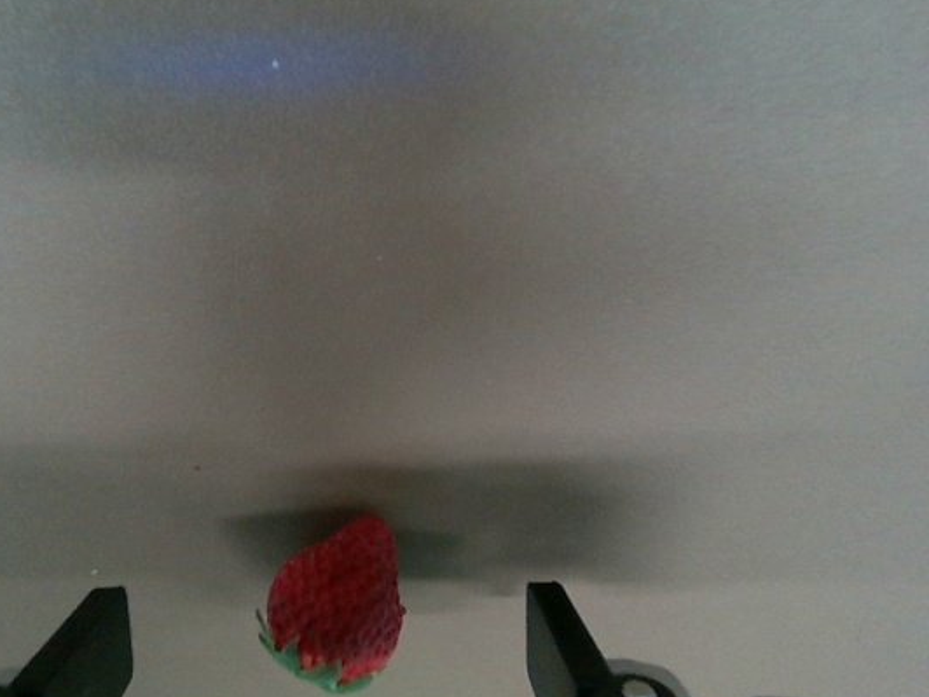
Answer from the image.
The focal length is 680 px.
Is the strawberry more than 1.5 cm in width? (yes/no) Yes
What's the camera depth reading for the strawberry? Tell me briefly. Maybe 15 cm.
